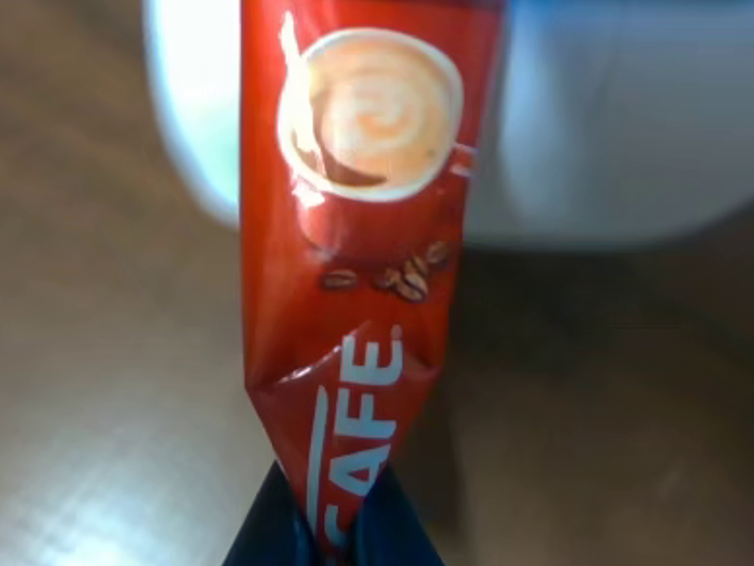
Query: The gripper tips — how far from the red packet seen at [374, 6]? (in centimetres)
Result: Around 7.1 centimetres.
